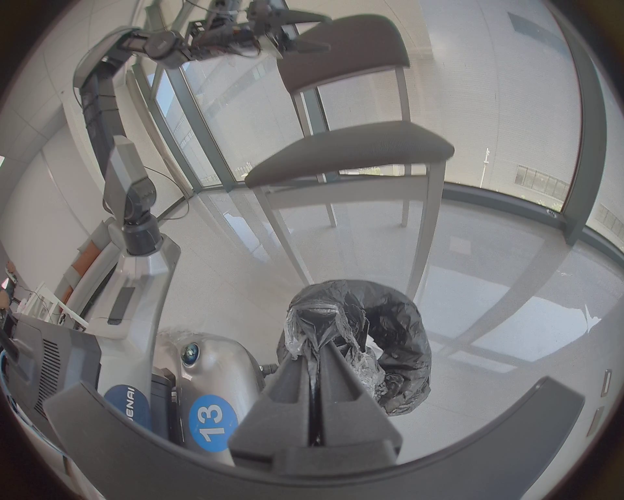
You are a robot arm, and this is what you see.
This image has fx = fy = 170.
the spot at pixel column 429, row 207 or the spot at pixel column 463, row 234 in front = spot at pixel column 429, row 207
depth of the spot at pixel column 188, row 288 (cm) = 82.2
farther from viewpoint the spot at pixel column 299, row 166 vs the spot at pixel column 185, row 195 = spot at pixel column 185, row 195
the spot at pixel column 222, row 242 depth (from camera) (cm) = 106.8
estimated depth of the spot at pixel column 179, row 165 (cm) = 230.8
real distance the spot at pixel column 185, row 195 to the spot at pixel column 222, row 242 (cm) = 235.1
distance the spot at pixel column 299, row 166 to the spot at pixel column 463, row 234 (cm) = 73.0
